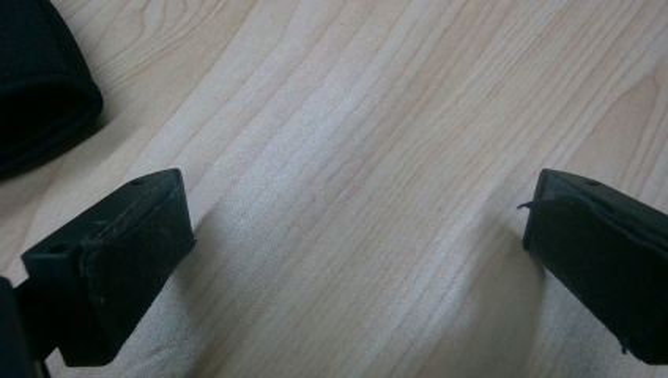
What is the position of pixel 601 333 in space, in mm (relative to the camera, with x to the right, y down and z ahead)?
(69, 37, 88)

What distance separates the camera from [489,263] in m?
0.095

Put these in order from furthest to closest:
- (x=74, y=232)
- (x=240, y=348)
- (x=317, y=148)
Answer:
(x=317, y=148) > (x=240, y=348) > (x=74, y=232)

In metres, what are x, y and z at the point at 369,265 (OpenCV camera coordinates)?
(0.010, 0.021, 0.094)

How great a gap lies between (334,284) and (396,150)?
0.148ft

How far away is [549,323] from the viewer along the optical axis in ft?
0.292

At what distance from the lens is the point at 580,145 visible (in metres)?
0.109

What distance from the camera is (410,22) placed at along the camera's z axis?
0.127m

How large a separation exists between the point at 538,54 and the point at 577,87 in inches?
0.71

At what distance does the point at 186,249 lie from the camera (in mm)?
91

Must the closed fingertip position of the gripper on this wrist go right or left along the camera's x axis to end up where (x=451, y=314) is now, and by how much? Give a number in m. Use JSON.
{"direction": "right", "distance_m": 0.021}

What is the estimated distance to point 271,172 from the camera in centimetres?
10.4

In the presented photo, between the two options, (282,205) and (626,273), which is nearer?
(626,273)

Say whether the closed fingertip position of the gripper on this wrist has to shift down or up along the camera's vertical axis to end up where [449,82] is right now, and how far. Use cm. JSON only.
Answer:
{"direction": "up", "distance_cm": 3.9}

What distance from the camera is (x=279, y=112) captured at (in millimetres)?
112

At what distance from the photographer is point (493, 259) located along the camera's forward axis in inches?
3.74

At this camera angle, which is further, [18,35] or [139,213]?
[18,35]

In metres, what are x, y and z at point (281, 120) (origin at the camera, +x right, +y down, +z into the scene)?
(-0.017, -0.022, 0.111)

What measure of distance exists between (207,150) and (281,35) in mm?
51

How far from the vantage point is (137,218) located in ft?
0.214

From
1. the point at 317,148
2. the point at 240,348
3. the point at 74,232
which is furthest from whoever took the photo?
the point at 317,148

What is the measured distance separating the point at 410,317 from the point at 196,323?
0.182ft

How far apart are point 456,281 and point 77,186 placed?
11.3 centimetres

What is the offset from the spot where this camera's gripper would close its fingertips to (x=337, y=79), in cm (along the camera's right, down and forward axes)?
(-0.9, -3.9, 0.5)

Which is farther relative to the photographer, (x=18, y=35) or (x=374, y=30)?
(x=374, y=30)

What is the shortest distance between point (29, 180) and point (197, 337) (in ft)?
0.236

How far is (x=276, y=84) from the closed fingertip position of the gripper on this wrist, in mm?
48
